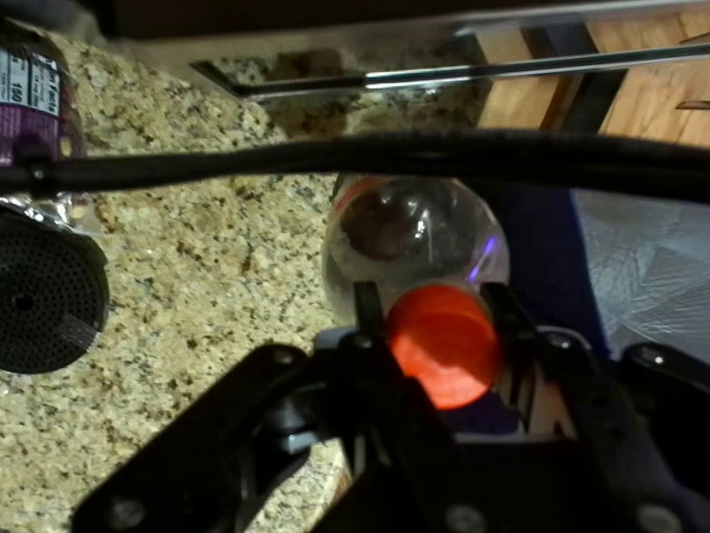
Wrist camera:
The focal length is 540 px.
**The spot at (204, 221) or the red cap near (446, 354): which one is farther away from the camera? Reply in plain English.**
Of the spot at (204, 221) and the red cap near (446, 354), the one farther from the camera is the spot at (204, 221).

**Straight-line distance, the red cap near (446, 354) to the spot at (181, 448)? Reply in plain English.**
Straight-line distance, the red cap near (446, 354) to the spot at (181, 448): 7.3 centimetres.

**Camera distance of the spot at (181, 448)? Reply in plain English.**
The camera sees the spot at (181, 448) at a depth of 9.1 centimetres.

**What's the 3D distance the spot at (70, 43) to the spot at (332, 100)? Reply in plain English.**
The segment joining the spot at (70, 43) and the spot at (332, 100) has a length of 20.4 centimetres.

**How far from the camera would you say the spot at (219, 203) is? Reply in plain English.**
From the lens, the spot at (219, 203) is about 44.3 centimetres away.

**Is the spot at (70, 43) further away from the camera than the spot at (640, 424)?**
yep

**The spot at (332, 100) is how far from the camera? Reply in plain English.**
By my estimate, the spot at (332, 100) is 43.8 centimetres from the camera.

